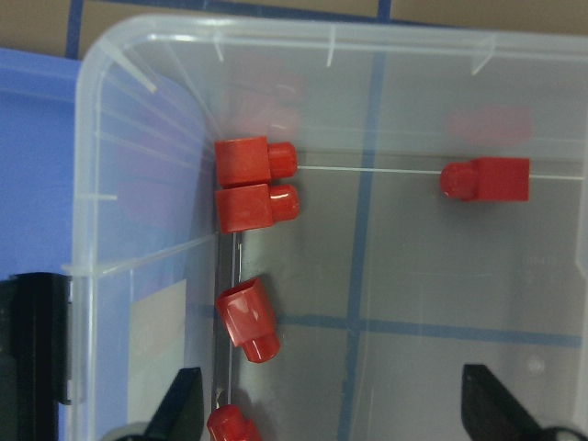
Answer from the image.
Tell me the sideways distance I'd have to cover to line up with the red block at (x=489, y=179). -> 12.3 centimeters to the right
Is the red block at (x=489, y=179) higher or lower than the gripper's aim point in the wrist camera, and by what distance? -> 7.1 centimeters up
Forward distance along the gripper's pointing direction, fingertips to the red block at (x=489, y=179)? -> 15.1 centimeters
